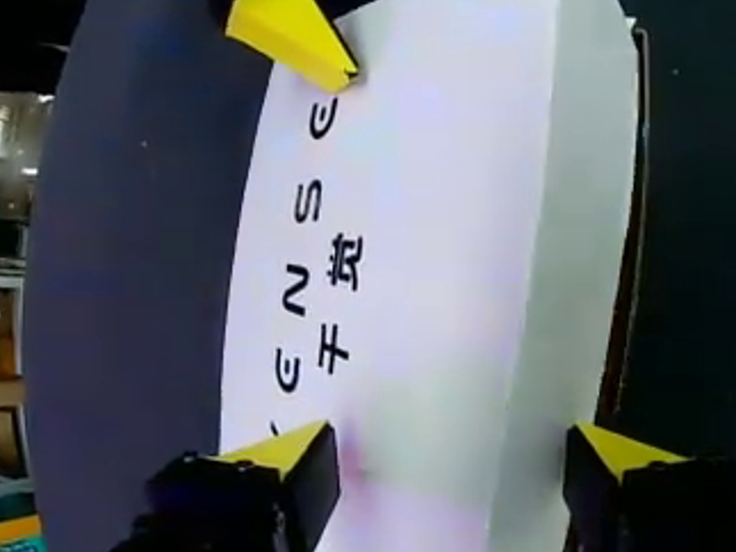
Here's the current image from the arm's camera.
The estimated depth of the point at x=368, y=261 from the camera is 11.7 centimeters.
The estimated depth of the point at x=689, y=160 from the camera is 13.5 centimeters.
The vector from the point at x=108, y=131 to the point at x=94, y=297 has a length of 13.1 centimeters.
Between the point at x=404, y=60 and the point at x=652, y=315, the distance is 11.4 centimeters.
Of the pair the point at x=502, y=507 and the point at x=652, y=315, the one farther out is the point at x=652, y=315.
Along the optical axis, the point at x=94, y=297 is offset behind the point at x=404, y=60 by 22.2 centimeters.
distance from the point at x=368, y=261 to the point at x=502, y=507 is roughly 6.5 centimeters
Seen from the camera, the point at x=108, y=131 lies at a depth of 34.0 centimeters.
